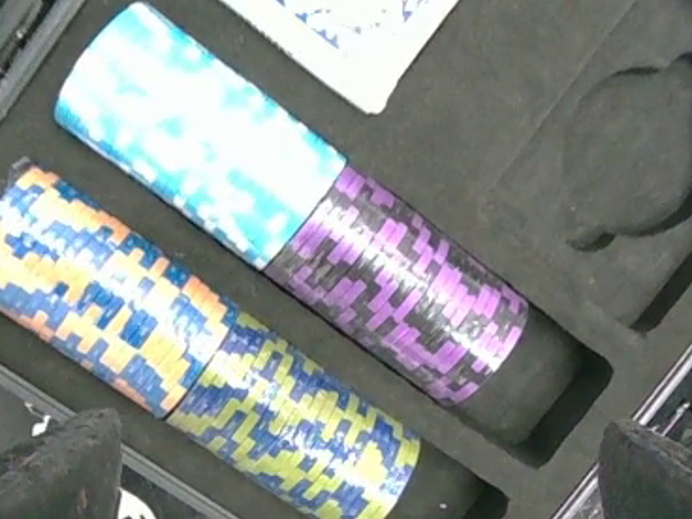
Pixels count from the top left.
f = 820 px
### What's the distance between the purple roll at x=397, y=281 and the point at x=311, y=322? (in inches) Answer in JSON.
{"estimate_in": 1.2}

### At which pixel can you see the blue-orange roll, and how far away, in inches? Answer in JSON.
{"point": [89, 284], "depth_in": 8.3}

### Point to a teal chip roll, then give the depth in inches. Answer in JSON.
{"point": [192, 130], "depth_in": 8.4}

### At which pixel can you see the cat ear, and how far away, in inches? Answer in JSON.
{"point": null, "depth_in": null}

